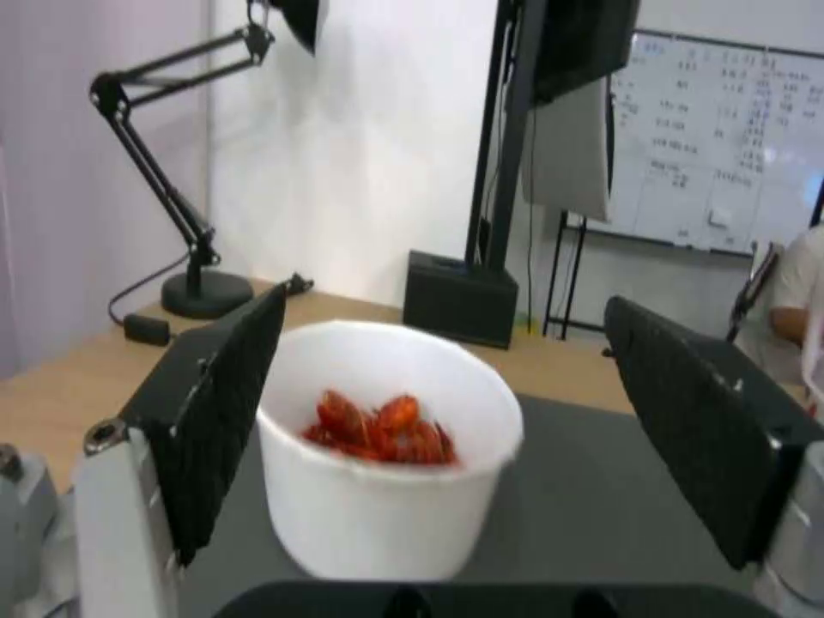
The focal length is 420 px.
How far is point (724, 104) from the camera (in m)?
2.549
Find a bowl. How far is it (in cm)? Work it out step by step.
Location: (350, 518)
Opposite edges: (262, 447), (515, 455)
Span in pixels = √((515 − 262)² + (455 − 447)²) = 253 px
Actual span ≈ 18.5 cm
Depth = focal length × actual span ÷ span in pixels = 420 × 18.5 ÷ 253 = 30.7 cm
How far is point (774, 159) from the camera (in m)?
2.619
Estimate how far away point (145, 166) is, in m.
0.650
